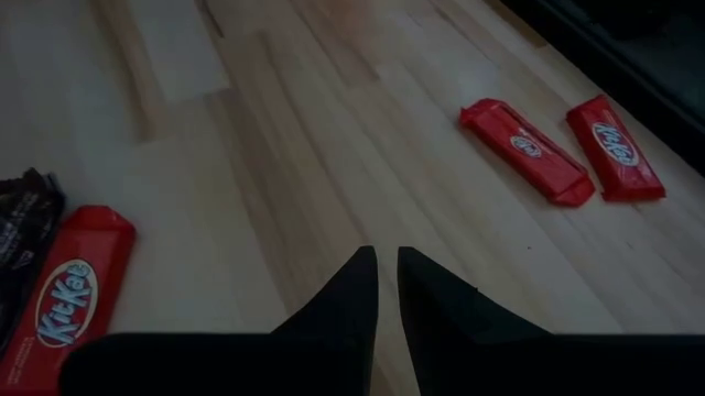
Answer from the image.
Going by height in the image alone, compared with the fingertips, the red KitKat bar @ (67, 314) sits lower.
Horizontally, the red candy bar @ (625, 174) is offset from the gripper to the right.
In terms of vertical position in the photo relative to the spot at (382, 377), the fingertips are further up.
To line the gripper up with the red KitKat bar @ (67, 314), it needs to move 5 inches left.
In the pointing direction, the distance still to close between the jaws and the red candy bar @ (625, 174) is 4 inches.
